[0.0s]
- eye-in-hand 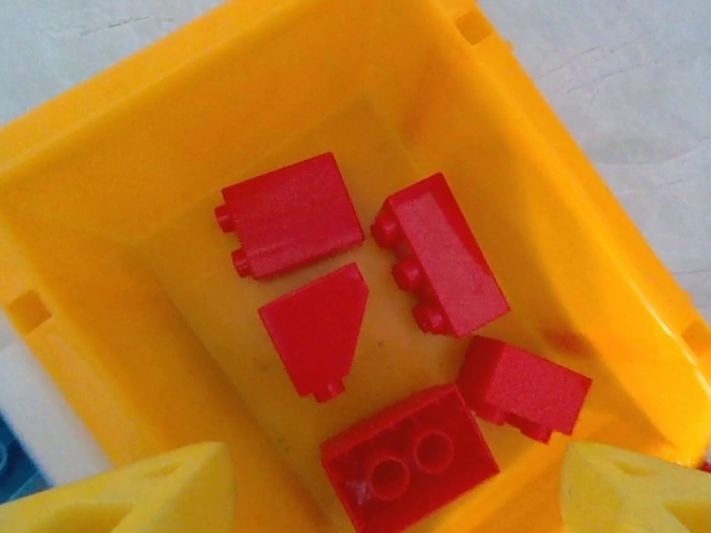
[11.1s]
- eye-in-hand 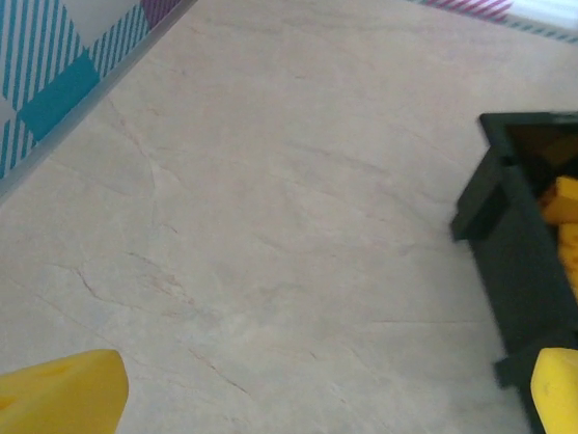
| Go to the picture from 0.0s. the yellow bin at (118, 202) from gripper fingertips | 10 centimeters |
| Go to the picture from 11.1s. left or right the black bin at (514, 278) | Right |
